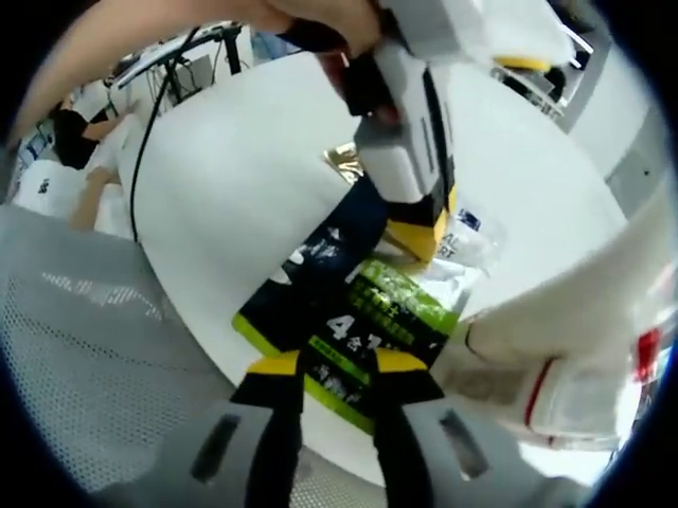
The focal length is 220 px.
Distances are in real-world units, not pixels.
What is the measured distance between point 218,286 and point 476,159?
29.3cm

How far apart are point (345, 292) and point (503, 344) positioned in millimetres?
95

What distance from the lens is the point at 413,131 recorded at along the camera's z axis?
71mm

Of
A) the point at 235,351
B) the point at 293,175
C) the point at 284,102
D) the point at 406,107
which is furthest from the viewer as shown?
the point at 284,102

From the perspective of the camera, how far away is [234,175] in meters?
0.181

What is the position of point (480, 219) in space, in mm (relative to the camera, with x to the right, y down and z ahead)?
(130, -30, 170)

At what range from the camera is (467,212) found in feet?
0.566

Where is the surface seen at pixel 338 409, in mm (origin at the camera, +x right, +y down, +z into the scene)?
(1, 91, 107)

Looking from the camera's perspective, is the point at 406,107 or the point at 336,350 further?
the point at 336,350

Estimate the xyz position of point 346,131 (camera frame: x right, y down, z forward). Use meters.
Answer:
(0.011, -0.130, 0.213)

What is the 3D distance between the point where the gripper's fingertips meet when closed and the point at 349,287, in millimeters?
35

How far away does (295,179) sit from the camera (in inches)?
7.06

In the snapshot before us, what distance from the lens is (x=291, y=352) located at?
9.8 cm

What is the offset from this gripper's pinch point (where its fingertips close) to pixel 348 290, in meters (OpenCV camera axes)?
(-0.005, -0.032, 0.009)

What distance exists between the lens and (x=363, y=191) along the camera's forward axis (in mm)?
172

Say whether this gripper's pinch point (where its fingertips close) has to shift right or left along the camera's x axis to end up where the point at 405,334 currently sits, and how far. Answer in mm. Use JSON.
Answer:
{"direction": "right", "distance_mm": 30}

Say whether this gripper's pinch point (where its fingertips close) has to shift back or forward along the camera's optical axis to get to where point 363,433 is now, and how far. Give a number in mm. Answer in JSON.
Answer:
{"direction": "back", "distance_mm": 27}

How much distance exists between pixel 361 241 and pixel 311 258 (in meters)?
0.036

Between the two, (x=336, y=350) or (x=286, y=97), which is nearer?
(x=336, y=350)

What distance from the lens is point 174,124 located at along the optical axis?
0.235 meters

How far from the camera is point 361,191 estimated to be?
0.172 metres

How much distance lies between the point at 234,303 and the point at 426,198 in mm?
130

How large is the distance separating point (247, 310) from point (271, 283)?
0.079ft

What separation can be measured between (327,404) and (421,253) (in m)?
0.110

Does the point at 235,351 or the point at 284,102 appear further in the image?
the point at 284,102

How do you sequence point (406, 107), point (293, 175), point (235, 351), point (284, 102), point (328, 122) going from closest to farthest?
point (406, 107), point (235, 351), point (293, 175), point (328, 122), point (284, 102)

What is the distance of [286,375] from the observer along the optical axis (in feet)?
0.254
